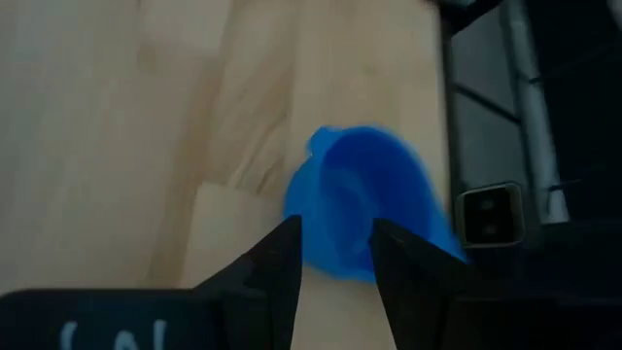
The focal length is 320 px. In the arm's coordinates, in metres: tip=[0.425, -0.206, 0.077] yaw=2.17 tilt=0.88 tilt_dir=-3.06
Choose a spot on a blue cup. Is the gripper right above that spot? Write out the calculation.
Blue cup: pixel (360, 183)
Going straight down, the gripper lands at: (261, 259)
Error right in the image: about 0.059 m
Error up in the image: about 0.049 m
Image right, in the arm's axes = (cos(yaw), sin(yaw)) = (cos(2.17), sin(2.17)) = (-0.564, 0.826)
Image up, in the arm's axes = (-sin(yaw), cos(yaw)) = (-0.826, -0.564)
Move = error right * image right + error up * image up = 0.059 * (-0.564, 0.826) + 0.049 * (-0.826, -0.564) = (-0.074, 0.021) m
Goal = tip + move = (0.425, -0.206) + (-0.074, 0.021) = (0.351, -0.185) m
Length of the move = sqrt((-0.074)^2 + 0.021^2) = 0.077 m
Lined up (within 0.02 m)? 0.077 >= 0.02, so no
